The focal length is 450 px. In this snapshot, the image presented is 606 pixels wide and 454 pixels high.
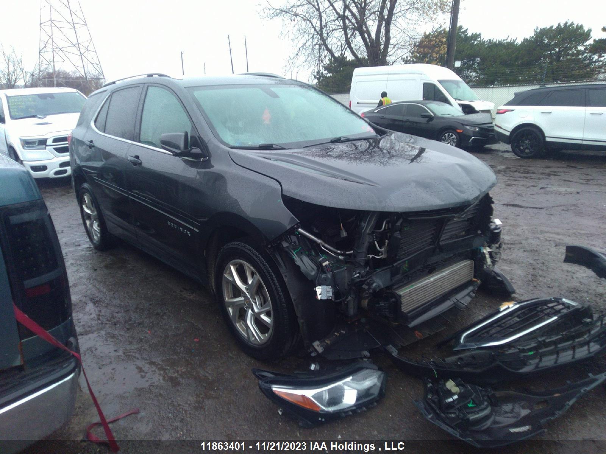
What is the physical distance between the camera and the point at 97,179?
4531 mm

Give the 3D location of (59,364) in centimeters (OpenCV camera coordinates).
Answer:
(-108, 61, 198)

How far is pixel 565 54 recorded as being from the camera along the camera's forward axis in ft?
98.4

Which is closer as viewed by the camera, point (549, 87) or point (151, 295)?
point (151, 295)

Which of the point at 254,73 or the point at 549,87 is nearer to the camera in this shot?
the point at 254,73

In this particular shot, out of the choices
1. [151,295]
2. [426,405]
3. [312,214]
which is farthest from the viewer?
[151,295]

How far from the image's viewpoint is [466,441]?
6.88 feet

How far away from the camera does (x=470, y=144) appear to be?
40.2 ft

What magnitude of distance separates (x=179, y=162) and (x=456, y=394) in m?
2.41

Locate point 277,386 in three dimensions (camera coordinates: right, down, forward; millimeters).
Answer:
(-138, 873, 2438)

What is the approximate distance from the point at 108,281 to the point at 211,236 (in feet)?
6.35

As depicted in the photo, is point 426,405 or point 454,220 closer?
point 426,405

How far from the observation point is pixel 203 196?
3.05 meters

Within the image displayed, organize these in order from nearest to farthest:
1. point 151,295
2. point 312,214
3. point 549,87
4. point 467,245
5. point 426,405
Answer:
1. point 426,405
2. point 312,214
3. point 467,245
4. point 151,295
5. point 549,87

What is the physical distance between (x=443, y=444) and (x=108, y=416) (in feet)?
6.24

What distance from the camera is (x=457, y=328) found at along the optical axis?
340 centimetres

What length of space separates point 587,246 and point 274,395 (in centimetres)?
365

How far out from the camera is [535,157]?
38.0ft

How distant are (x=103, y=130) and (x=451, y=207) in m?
3.54

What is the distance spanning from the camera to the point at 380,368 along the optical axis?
9.52 feet

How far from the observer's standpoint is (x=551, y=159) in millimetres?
11391

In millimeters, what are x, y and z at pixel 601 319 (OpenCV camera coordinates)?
(1838, 568, 2744)

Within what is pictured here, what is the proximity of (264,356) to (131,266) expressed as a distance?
2.48m
